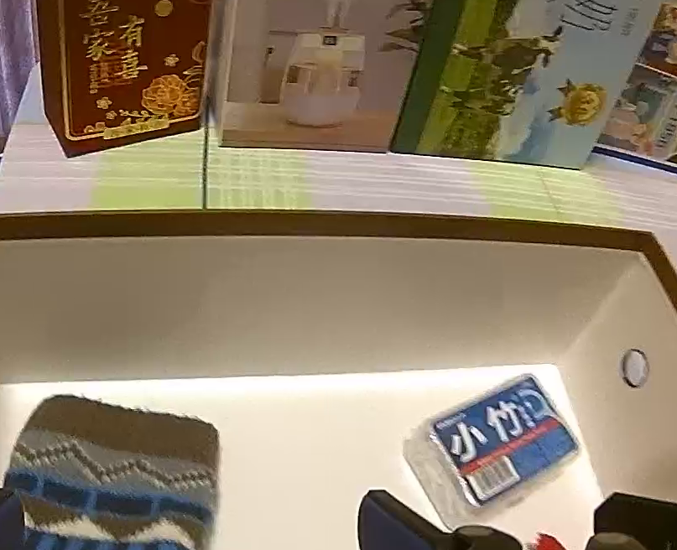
Depth-wise, of pixel (408,200) and pixel (220,345), the nearer is pixel (220,345).
Pixel (7,78) has a depth from the camera of 127.1 centimeters.
The estimated depth of pixel (617,132) from the camera is 57.5 centimeters.
Measured from the camera, pixel (472,381) is 35.6 centimeters away.
The direct distance between pixel (617,132) and pixel (351,142) works out to 29.5 centimeters.
A string stretched from pixel (151,514) to pixel (408,200) would measure 30.3 centimeters.
Seen from the camera, of pixel (151,514) and pixel (351,142) the further one is pixel (351,142).
Pixel (220,345) and pixel (7,78) are 130.9 centimeters apart.
